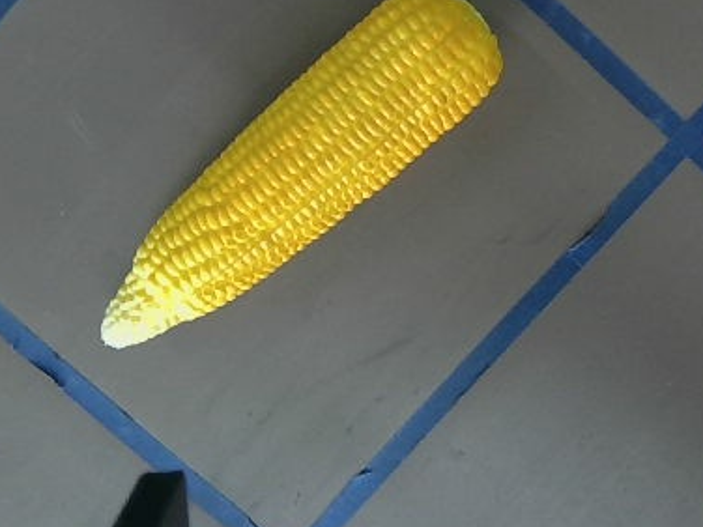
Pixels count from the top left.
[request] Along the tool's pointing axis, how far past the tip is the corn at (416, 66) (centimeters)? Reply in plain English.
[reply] The gripper's remaining advance to be level with the corn at (416, 66) is 14.7 cm.
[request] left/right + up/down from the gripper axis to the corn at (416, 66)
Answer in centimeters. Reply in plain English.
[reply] Aligning the claw with the corn at (416, 66) in gripper coordinates takes 0.1 cm to the right and 8.1 cm up.
